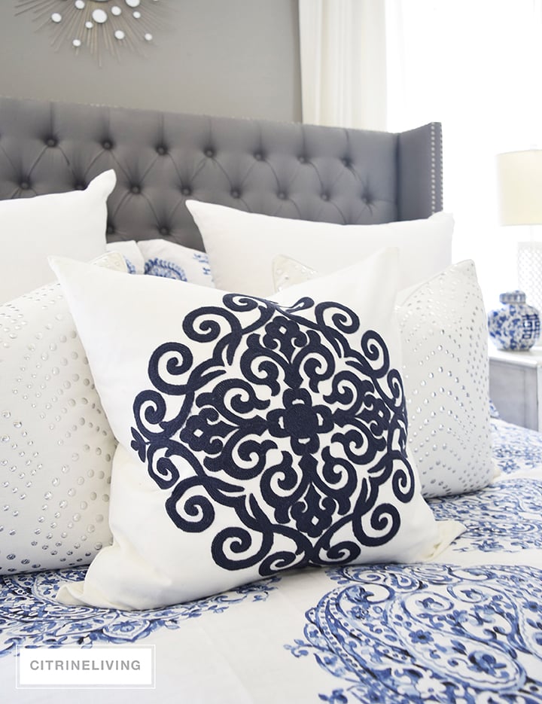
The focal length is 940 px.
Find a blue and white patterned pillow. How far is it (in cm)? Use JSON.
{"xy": [249, 431], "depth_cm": 128.3}
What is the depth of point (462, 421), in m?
1.66
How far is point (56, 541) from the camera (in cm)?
136.8
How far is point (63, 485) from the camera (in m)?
1.37
